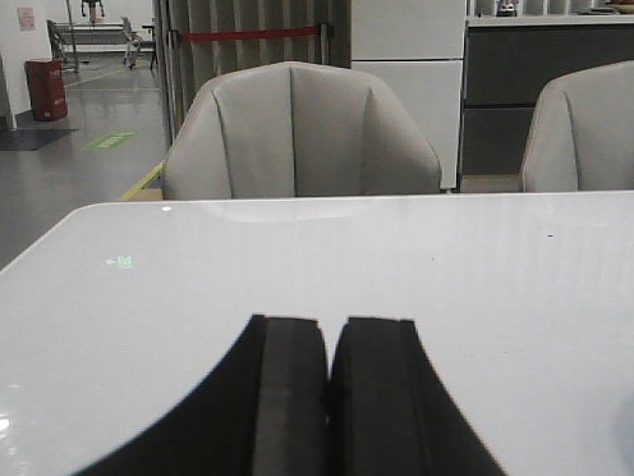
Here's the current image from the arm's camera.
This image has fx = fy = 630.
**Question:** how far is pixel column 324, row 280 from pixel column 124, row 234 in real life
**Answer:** Approximately 29.5 cm.

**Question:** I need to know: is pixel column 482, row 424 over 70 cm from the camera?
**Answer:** No

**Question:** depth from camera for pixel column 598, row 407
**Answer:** Somewhere near 43.3 cm.

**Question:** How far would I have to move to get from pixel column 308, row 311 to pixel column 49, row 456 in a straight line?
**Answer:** Roughly 24.8 cm in a straight line.

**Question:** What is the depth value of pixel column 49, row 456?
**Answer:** Maybe 40.8 cm.

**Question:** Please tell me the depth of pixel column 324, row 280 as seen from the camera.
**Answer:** Depth: 64.6 cm.

